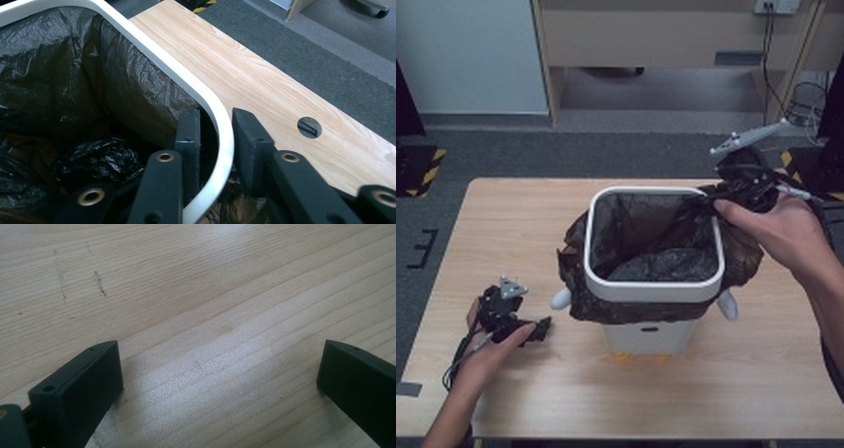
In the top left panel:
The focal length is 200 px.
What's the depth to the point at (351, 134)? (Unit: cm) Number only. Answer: 40.9
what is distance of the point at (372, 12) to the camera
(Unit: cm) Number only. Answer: 152.6
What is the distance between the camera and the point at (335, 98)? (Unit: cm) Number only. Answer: 116.4
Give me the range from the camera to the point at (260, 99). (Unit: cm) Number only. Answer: 45.1
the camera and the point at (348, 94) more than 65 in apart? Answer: No.
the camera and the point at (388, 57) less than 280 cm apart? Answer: Yes.
